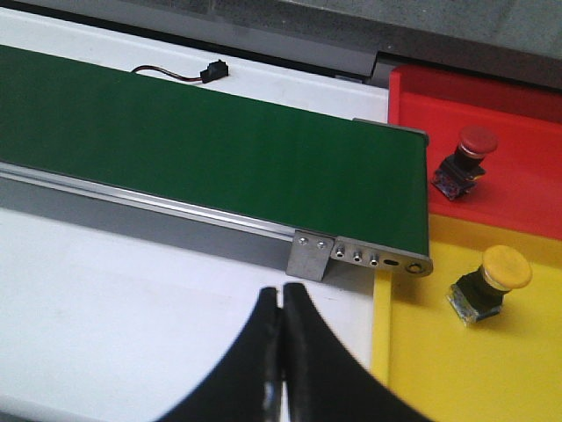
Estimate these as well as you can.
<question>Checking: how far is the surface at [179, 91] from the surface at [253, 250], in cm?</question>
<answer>Estimated: 17.8 cm.</answer>
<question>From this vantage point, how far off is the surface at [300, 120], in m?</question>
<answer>I'd estimate 0.430 m.</answer>
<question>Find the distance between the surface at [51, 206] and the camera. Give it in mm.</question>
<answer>About 423 mm from the camera.</answer>
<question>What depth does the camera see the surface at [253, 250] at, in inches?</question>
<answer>I'd say 16.3 in.</answer>
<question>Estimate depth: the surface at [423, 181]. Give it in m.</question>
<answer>Looks like 0.393 m.</answer>
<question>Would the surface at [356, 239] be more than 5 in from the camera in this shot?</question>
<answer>Yes</answer>
